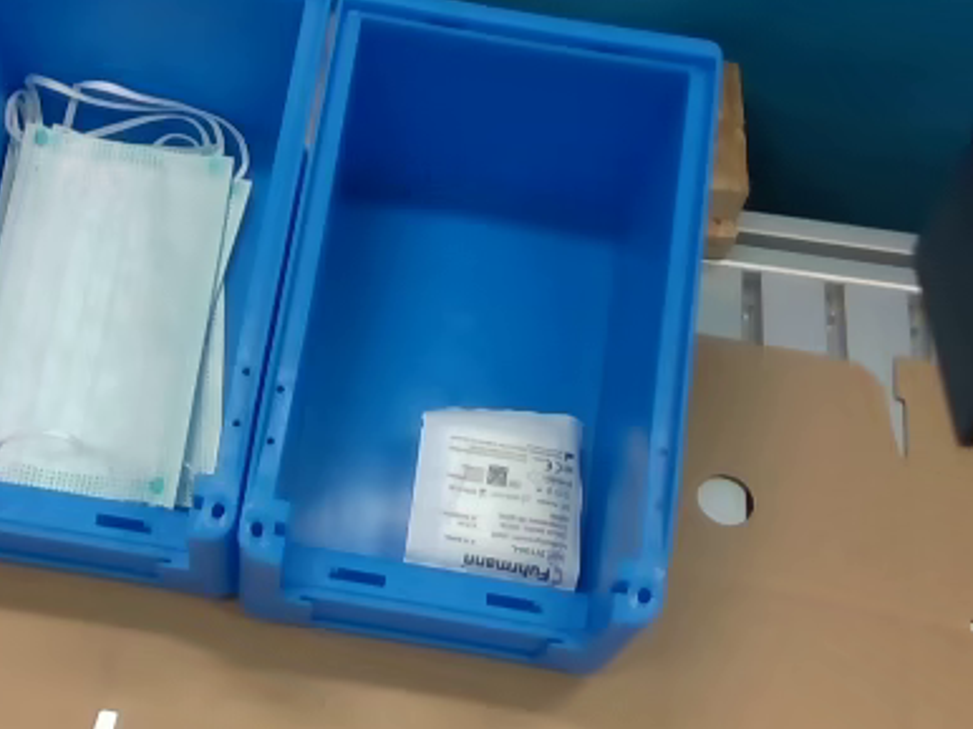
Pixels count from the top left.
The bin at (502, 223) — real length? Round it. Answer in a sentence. The actual length of the bin at (502, 223) is close to 25 cm.
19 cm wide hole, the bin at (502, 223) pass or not Yes
